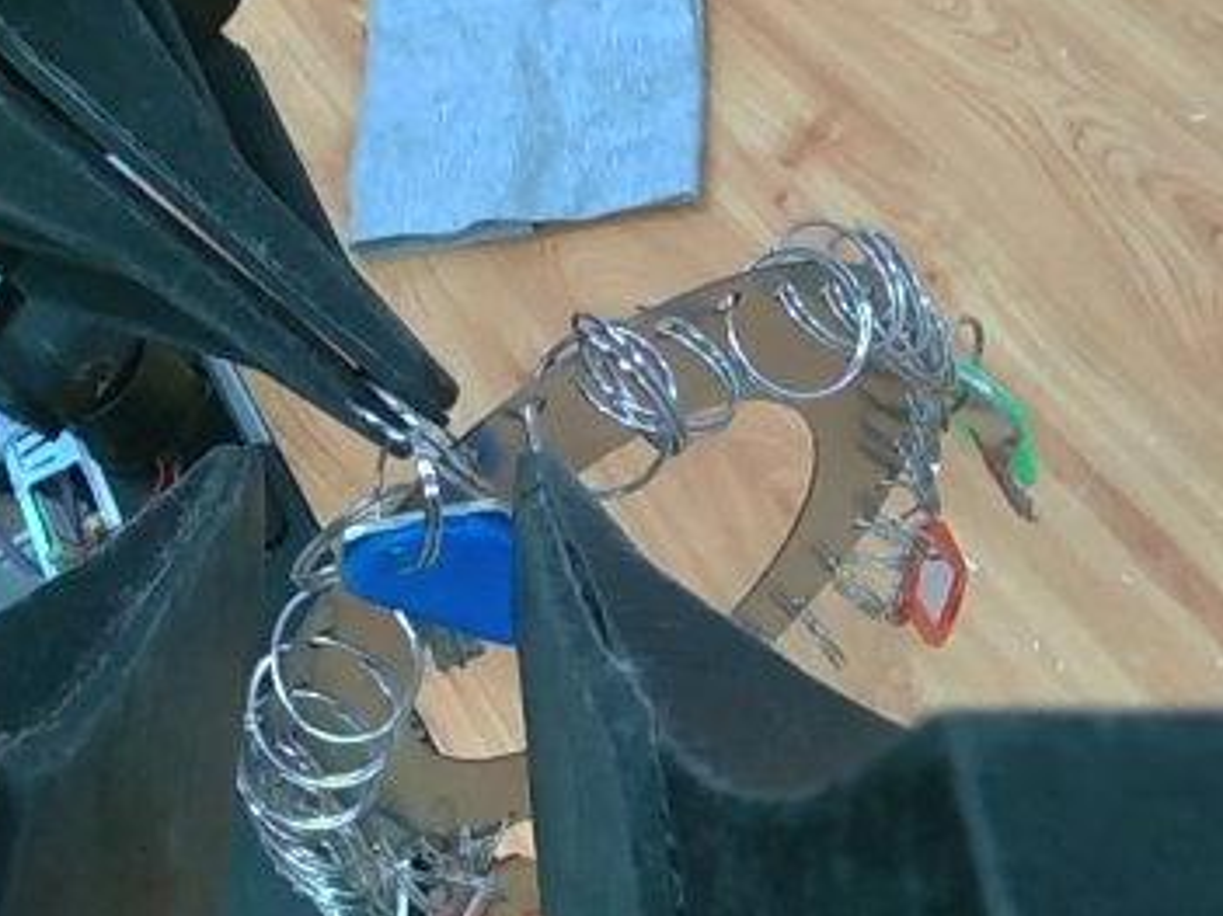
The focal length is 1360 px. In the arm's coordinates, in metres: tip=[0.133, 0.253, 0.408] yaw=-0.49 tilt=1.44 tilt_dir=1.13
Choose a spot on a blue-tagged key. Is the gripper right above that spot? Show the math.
Blue-tagged key: pixel (465, 593)
Where the gripper would land: (457, 568)
Gap right in the picture ≈ -0.002 m
Gap up in the picture ≈ -0.001 m
Picture right, in the arm's axes = (cos(yaw), sin(yaw)) = (cos(-0.49), sin(-0.49)) = (0.882, -0.471)
Picture up, in the arm's axes = (-sin(yaw), cos(yaw)) = (0.471, 0.882)
Move = gap right × picture right + gap up × picture up = -0.002 × (0.882, -0.471) + (-0.001) × (0.471, 0.882) = (-0.002, 0.000) m
Target = tip + move = (0.133, 0.253) + (-0.002, 0.000) = (0.131, 0.253) m
Length of the move = √((-0.002)² + 0.000²) = 0.002 m
Lined up (within 0.02 m)? 0.002 < 0.02, so yes
